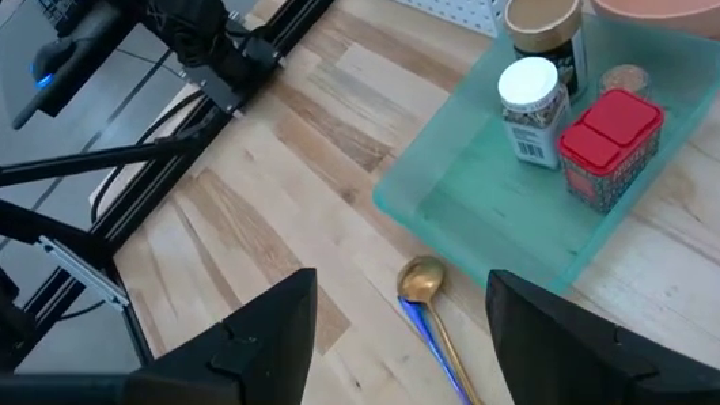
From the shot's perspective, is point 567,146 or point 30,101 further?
point 30,101

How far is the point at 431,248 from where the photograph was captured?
17.74 inches

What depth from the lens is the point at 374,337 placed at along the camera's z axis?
43.8 cm

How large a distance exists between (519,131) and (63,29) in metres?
1.10

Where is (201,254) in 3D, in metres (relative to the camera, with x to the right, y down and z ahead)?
(-0.218, 0.072, 0.610)

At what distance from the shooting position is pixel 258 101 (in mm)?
694

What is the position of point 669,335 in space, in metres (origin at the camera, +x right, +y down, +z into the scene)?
(0.232, 0.099, 0.326)

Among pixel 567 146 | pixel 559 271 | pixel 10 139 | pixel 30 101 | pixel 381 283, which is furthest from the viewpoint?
pixel 10 139

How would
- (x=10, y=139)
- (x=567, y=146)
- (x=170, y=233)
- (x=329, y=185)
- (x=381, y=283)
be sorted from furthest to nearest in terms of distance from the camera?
(x=10, y=139), (x=170, y=233), (x=329, y=185), (x=381, y=283), (x=567, y=146)

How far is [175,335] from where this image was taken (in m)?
0.57

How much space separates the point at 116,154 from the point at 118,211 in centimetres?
12.2

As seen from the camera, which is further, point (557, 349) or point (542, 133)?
point (542, 133)

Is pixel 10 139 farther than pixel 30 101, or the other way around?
pixel 10 139

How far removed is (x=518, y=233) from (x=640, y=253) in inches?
3.90

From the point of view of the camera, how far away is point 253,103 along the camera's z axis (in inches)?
27.41

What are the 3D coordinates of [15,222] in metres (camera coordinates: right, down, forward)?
(-0.467, 0.027, 0.599)

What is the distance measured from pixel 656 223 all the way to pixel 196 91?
706mm

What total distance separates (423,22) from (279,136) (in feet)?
0.82

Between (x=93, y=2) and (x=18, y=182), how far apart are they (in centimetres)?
66.0

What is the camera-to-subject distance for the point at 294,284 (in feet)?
0.31

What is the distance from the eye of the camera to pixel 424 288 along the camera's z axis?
41.9cm

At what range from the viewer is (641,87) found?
1.174 ft

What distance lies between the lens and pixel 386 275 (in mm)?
461
